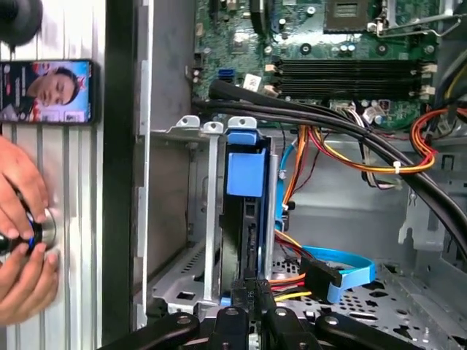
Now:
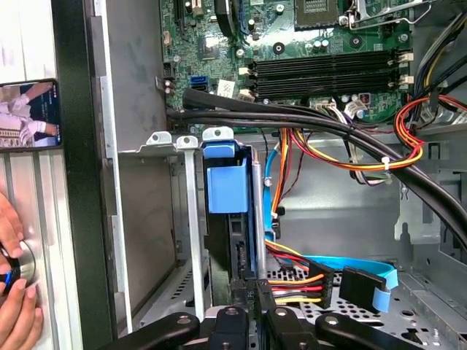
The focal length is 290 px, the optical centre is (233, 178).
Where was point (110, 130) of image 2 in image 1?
[145, 110]
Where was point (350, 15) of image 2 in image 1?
[379, 23]
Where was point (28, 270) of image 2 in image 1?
[48, 235]
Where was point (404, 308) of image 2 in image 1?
[399, 307]
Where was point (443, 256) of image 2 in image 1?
[444, 264]
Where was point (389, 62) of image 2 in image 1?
[412, 72]
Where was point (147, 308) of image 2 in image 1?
[159, 277]
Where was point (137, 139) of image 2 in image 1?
[165, 122]
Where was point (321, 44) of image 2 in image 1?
[347, 48]
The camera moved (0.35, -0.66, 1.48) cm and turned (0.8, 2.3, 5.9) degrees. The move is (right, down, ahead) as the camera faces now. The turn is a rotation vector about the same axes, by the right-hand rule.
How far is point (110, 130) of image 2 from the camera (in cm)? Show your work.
Same point in image 1: (145, 110)
Lens distortion: small
Corrected for the turn = (145, 110) rotated by (-0.8, -2.3, -5.9) degrees = (126, 123)
Disparity in x = 126 − 110 = 16 px
Pixels from centre = 126 − 233 = -107 px
Depth = (focal length × move right − pixels from centre × move ahead) ÷ disparity = (290 × 0.35 − (-107) × 1.48) ÷ 16 = (101.5 − (-158.36)) ÷ 16 = 259.86 ÷ 16 = 16.2 cm
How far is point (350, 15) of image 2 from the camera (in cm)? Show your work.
Same point in image 1: (379, 23)
Lens distortion: small
Corrected for the turn = (379, 23) rotated by (-0.8, -2.3, -5.9) degrees = (348, 18)
Disparity in y = 18 − 15 = 3 px, too small to triangulate
Depth by eye ≈ 27.5 cm
